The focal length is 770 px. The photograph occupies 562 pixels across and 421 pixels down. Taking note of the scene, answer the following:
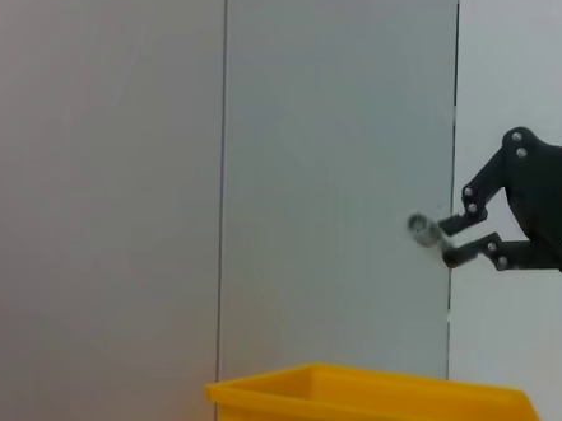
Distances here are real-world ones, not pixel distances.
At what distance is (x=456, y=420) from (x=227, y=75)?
31.9 centimetres

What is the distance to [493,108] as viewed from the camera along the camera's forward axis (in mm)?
913

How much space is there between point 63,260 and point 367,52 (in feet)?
1.351

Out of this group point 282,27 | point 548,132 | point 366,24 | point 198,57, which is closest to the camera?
point 198,57

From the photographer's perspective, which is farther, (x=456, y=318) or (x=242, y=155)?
(x=456, y=318)

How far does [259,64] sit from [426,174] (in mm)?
306

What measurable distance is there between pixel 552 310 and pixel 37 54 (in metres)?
0.625

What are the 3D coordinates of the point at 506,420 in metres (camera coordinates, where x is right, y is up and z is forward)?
(0.161, -0.151, 0.546)

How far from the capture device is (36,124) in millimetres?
484

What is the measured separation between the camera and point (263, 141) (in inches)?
25.75

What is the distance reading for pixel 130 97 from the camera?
542 mm

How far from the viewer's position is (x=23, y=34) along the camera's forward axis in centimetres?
47.9

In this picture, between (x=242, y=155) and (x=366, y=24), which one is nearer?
(x=242, y=155)

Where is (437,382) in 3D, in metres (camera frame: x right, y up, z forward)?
(0.120, -0.131, 0.584)

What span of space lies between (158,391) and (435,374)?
1.450 feet

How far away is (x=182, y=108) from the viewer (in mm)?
582

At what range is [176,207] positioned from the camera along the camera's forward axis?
0.575 metres

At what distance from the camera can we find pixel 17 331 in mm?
472

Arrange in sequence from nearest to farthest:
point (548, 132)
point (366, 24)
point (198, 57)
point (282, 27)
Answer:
point (198, 57) → point (282, 27) → point (366, 24) → point (548, 132)

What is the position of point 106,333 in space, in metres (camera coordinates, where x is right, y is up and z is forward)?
(-0.117, -0.083, 0.523)

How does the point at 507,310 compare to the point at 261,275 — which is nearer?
the point at 261,275

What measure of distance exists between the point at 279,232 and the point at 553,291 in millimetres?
371

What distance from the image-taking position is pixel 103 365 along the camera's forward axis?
52.1cm
